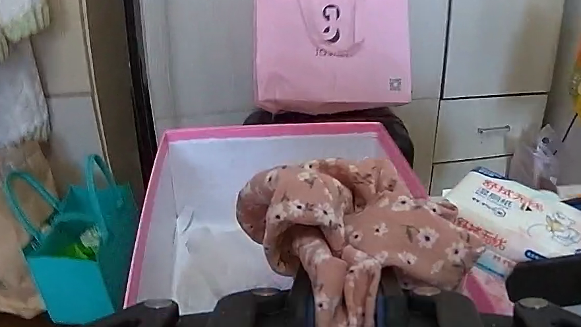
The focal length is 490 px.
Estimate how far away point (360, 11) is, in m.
0.978
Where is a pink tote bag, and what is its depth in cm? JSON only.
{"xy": [330, 43], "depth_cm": 97.3}
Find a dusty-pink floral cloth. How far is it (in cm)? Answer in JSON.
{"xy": [341, 218], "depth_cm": 13.8}
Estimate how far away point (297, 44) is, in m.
0.963
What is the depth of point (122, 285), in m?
0.957
